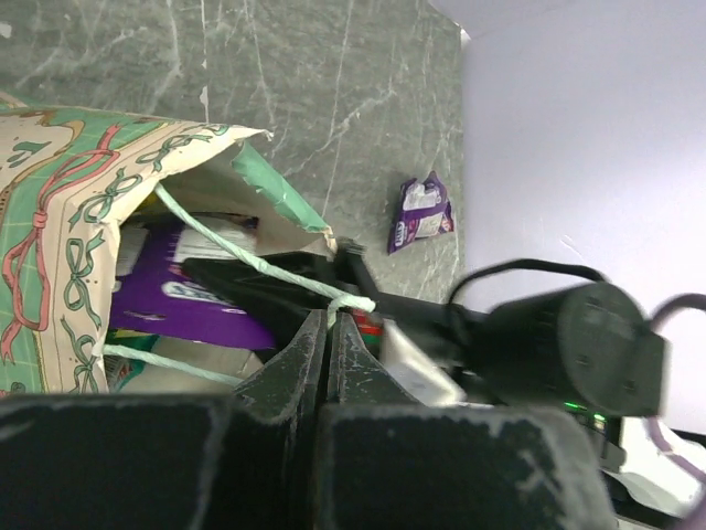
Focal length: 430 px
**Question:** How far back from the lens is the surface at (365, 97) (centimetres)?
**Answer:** 68.3 centimetres.

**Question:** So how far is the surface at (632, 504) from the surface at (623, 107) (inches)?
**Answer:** 26.1 inches.

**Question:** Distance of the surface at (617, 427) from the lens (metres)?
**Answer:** 0.274 metres.

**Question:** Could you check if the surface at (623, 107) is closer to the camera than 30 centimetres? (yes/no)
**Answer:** No.

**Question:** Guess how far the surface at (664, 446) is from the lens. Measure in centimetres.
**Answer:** 31.4 centimetres.

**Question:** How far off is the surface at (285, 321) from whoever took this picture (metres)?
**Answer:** 0.218 metres.

